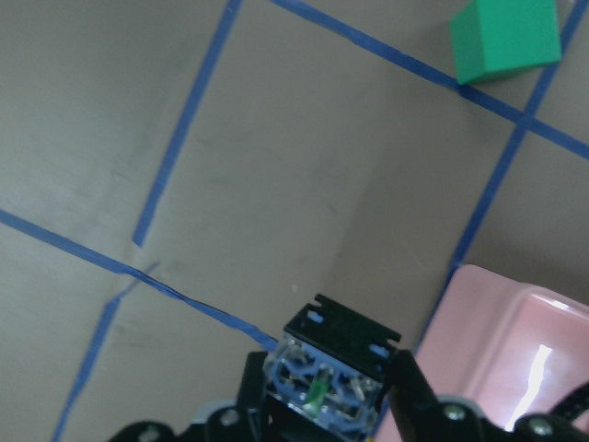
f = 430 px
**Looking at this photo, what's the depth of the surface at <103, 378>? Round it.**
About 35 centimetres

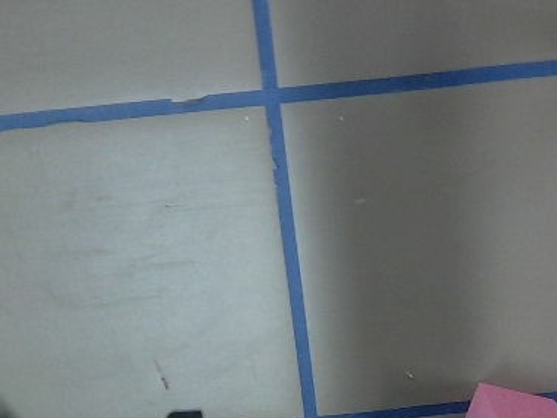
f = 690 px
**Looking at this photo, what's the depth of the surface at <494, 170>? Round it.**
About 46 centimetres

